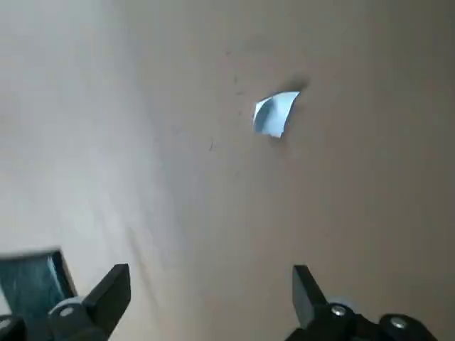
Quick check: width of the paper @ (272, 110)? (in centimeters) approx. 4.6 centimeters
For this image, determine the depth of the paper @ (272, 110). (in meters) approx. 0.380 meters
